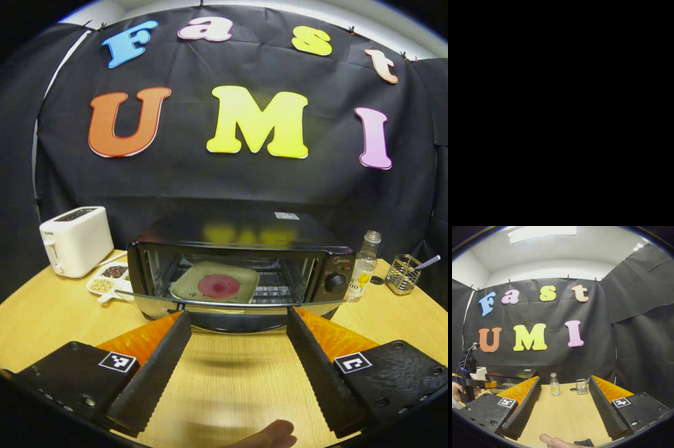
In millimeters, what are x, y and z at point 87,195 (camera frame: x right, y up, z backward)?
(-490, 112, -616)

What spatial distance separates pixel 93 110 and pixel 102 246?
21.45 inches

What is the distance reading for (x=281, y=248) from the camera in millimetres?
257

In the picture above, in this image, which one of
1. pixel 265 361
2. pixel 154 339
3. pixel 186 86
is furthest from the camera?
pixel 186 86

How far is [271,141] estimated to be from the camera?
2.000ft

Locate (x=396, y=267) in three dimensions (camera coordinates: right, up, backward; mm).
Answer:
(457, -133, -397)

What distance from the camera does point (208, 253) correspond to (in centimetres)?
26.1

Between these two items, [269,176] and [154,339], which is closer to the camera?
[154,339]

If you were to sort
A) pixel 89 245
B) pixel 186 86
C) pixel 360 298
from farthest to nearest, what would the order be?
pixel 186 86 → pixel 89 245 → pixel 360 298

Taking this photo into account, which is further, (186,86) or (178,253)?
(186,86)

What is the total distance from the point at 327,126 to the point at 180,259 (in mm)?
656

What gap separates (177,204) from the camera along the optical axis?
2.120ft

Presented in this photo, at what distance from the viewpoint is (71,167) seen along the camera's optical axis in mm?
575

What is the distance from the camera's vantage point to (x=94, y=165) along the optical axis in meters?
0.587

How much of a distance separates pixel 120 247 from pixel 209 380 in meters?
0.606

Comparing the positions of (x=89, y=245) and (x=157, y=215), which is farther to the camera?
(x=157, y=215)

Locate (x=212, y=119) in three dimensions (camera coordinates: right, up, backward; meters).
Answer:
(-0.045, 0.381, -0.585)

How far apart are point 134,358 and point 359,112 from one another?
2.837ft

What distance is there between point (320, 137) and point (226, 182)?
14.41 inches

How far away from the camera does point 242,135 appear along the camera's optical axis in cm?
60.7

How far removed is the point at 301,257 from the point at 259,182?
430mm

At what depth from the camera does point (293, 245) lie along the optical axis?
26.4cm

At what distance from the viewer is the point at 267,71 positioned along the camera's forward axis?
527 millimetres
